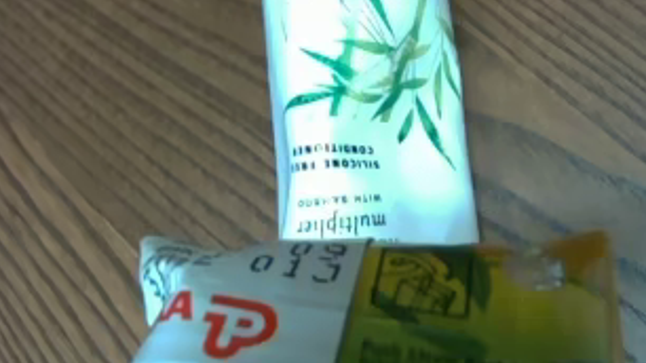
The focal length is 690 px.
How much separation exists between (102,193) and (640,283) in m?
0.165

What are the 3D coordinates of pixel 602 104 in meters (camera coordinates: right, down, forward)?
(0.078, -0.021, 0.188)

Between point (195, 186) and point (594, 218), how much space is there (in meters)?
0.119

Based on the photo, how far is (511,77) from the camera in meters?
0.197

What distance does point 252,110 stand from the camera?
0.717 feet

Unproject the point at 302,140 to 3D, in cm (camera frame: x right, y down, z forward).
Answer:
(-0.4, -1.0, 16.4)

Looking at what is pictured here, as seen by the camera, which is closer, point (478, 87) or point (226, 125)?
point (478, 87)

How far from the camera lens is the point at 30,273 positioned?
22.7 centimetres

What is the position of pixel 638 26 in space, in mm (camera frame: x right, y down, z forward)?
(89, -43, 190)

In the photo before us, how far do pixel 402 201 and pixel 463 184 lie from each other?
0.071 ft

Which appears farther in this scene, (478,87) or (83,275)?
(83,275)

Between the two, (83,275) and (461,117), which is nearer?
(461,117)

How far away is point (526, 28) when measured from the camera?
0.655 ft

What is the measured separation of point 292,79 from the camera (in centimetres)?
16.9

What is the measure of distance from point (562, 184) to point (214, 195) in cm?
10.4

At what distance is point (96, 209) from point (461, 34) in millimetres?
128

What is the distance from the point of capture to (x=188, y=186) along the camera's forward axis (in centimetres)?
21.8

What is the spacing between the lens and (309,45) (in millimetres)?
168

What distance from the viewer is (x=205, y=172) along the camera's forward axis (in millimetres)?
218

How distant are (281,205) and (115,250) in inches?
3.00

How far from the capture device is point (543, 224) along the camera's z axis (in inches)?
7.24
